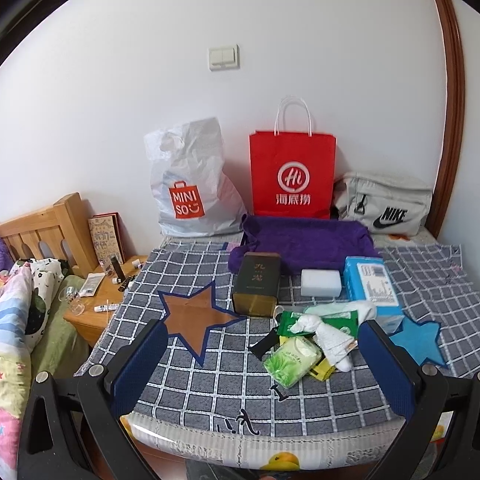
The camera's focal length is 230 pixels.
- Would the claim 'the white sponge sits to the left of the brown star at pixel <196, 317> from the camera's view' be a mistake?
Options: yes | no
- yes
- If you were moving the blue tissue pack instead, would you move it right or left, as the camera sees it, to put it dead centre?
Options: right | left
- left
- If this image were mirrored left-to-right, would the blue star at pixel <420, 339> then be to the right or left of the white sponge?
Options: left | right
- left
